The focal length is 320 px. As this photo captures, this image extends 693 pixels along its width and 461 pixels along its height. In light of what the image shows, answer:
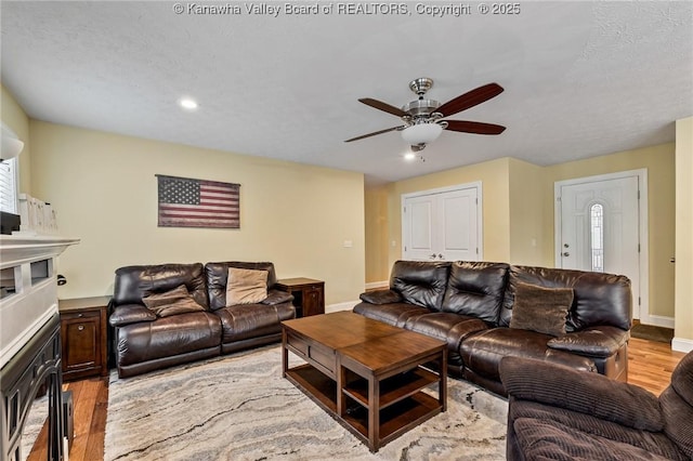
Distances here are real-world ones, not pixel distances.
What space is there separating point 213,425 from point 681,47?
3822 millimetres

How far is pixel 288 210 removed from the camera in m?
4.95

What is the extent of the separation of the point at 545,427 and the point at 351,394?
1.11 meters

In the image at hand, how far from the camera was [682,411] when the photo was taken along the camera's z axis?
1.26m

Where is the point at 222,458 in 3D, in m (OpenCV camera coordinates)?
(-0.70, 1.28, 1.79)

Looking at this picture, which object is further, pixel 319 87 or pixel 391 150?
pixel 391 150

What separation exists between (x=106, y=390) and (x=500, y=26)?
12.5 ft

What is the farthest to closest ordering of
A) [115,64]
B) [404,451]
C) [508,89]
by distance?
[508,89], [115,64], [404,451]

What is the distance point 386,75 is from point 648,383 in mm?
3289

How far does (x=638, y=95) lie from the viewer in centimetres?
271

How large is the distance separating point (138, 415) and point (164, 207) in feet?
8.01

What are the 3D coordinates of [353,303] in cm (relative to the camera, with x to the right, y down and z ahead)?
(12, 130, 567)

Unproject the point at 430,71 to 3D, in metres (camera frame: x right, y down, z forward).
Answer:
(0.59, -1.12, 2.25)

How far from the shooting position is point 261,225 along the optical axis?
469 cm

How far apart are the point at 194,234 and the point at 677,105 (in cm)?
528

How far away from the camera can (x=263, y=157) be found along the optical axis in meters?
4.68

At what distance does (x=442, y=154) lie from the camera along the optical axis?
4.58 m

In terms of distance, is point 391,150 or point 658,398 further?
point 391,150

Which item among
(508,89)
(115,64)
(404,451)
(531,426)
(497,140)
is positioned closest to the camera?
(531,426)

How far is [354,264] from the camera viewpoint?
5727 mm

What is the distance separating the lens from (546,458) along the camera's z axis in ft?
3.54

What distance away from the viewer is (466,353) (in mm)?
2516

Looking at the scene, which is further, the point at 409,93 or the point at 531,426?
the point at 409,93
